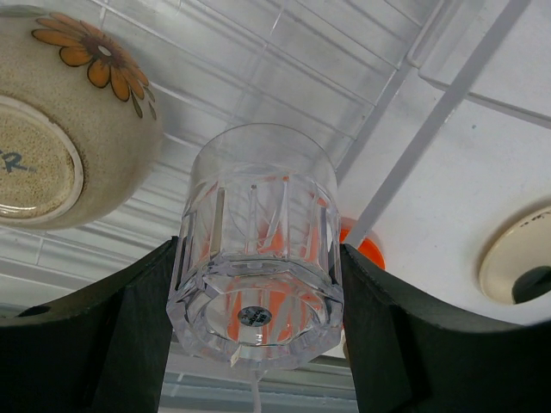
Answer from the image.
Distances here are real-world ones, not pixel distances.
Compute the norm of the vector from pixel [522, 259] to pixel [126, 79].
47.1 cm.
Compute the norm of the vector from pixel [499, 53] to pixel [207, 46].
23.9 cm.
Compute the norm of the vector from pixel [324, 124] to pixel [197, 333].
20.6 cm.
